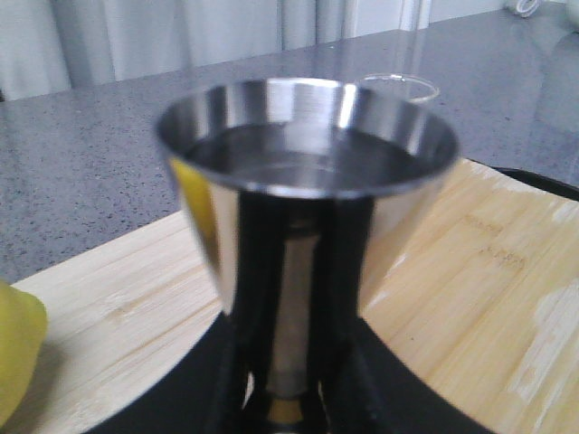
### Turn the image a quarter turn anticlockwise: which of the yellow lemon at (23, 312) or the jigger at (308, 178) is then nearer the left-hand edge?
The jigger.

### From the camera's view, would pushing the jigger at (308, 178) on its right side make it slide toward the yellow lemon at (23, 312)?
Yes.

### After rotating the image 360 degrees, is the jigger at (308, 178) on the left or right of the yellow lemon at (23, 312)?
Right.

